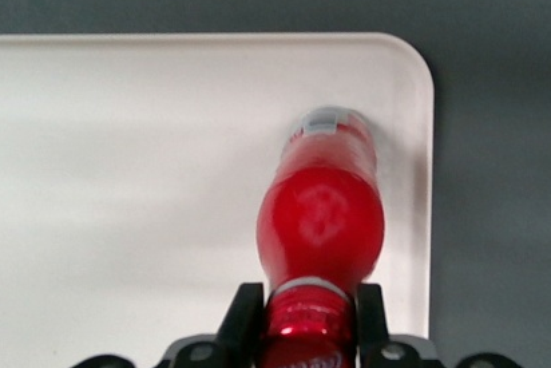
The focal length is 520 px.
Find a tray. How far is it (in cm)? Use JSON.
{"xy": [86, 175], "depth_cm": 32.3}
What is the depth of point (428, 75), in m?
0.297
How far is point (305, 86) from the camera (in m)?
0.310
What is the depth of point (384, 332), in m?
0.120
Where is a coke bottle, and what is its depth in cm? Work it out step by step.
Pixel: (321, 225)
Edge pixels: (260, 255), (377, 255)
Size in the image = 377 − 260 = 117 px
Real size ≈ 4.2 cm
Distance = focal length × real size ÷ size in the image = 520 × 4.2 ÷ 117 = 18.7 cm
